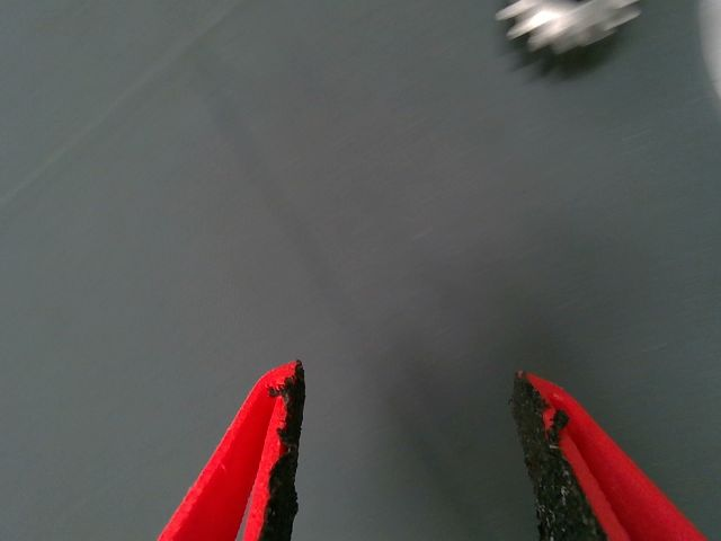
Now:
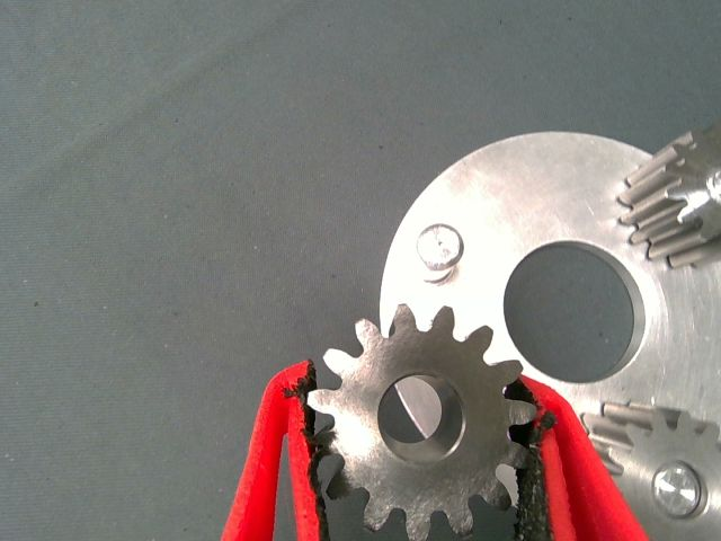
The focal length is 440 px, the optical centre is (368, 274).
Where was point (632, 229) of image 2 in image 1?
out of view
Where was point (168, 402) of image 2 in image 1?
[473, 95]
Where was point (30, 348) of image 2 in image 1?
[352, 52]
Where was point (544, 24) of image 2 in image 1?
out of view
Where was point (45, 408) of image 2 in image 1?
[365, 100]
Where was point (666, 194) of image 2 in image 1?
out of view
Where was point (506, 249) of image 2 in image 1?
out of view
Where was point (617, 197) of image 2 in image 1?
out of view
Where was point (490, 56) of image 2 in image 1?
out of view
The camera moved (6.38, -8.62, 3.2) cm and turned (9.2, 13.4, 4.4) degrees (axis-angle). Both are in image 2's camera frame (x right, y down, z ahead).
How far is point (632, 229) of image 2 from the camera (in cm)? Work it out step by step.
Match in image 1: out of view, so can't triangulate
Depth ~ 15.3 cm
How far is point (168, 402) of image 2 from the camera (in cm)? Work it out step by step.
Match in image 1: (473, 95)
Lens distortion: small
Corrected for the turn = (473, 95) rotated by (-9.2, -13.4, -4.4) degrees = (355, 173)
Parallax in y = 173 - 402 = -229 px
Pixels from centre = 173 - 274 = -101 px
Depth = (focal length * move down - pixels from centre * move ahead) / parallax = (440 * (-8.62) - (-101) * 3.2) / (-229) = (-3792.8 - (-323.2)) / (-229) = -3469.6 / (-229) = 15.2 cm
